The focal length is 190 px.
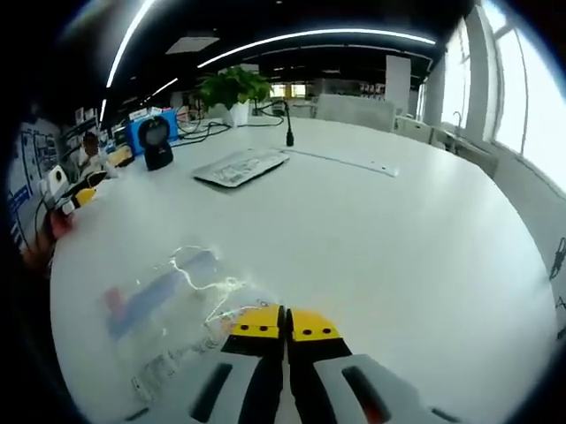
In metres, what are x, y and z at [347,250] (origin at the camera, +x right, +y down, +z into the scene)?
(0.051, 0.031, 0.174)

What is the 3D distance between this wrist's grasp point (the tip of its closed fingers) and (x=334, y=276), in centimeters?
3.2

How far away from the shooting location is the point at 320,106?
3.074 ft

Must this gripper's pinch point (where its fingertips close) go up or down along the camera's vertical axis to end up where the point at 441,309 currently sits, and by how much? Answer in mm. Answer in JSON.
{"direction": "down", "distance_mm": 25}

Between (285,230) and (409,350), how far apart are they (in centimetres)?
16.2

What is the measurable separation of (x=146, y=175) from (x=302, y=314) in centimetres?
48.4

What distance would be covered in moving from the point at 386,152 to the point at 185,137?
785 millimetres

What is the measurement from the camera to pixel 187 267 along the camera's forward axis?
5.92 inches

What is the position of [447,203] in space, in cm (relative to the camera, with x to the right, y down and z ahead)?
(27.0, -2.6, 24.8)

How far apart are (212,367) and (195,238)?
0.161 m

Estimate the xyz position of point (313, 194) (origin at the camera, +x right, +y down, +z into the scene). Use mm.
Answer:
(26, -32, 254)

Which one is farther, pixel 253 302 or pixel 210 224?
pixel 210 224

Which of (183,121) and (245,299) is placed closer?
(245,299)

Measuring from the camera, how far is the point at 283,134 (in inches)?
21.88

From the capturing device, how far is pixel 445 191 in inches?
11.26

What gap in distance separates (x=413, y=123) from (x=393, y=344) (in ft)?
9.313

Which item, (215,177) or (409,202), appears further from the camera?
(215,177)

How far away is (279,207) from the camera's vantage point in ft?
0.758

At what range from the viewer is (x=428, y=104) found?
10.778 feet

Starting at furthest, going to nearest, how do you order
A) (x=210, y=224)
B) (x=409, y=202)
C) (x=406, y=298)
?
(x=409, y=202)
(x=210, y=224)
(x=406, y=298)

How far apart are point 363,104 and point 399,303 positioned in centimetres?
100.6

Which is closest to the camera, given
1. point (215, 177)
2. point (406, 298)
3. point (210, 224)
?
point (406, 298)

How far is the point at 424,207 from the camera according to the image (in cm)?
23.7

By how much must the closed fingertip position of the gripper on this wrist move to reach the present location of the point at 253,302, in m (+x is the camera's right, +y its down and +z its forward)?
(-0.042, 0.008, 0.000)

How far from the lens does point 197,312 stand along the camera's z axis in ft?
0.381

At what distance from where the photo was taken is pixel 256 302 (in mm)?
128

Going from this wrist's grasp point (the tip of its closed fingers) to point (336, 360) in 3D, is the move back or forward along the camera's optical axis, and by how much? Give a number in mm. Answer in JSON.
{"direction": "back", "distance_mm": 75}
